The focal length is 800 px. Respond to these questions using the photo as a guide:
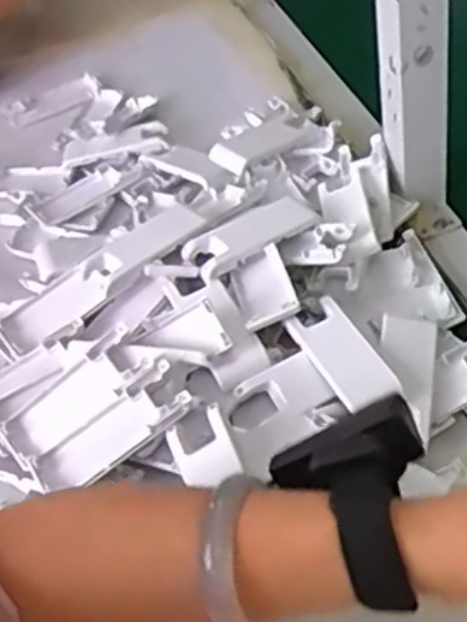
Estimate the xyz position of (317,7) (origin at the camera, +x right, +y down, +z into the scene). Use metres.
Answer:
(0.152, -0.528, 1.430)

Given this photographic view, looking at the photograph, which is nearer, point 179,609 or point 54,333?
point 179,609

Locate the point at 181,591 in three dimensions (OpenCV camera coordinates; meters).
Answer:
(-0.022, 0.123, 0.352)

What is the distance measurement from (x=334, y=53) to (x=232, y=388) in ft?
3.571

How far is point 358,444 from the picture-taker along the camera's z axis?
1.178ft

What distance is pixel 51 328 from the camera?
1.963 ft

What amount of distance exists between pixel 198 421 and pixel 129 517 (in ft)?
0.510

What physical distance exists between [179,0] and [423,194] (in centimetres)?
50.6

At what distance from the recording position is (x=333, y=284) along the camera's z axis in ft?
1.969

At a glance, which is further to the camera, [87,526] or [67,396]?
[67,396]

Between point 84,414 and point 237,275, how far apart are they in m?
0.146

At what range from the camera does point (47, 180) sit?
2.590 feet

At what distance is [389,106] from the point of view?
2.045ft

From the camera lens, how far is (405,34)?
572 millimetres

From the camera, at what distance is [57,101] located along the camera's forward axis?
0.895 m

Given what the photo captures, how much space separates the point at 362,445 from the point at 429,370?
0.179 meters

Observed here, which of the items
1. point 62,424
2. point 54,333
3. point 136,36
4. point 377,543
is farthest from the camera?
point 136,36

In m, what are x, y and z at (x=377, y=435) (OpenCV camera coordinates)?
(0.066, 0.057, 0.359)

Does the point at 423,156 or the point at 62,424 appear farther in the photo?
the point at 423,156

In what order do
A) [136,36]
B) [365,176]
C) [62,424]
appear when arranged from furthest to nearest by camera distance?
[136,36] > [365,176] > [62,424]

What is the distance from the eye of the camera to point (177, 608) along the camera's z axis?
35.4 cm

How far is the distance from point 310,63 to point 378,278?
358 millimetres

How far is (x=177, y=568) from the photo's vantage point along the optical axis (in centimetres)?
35.0
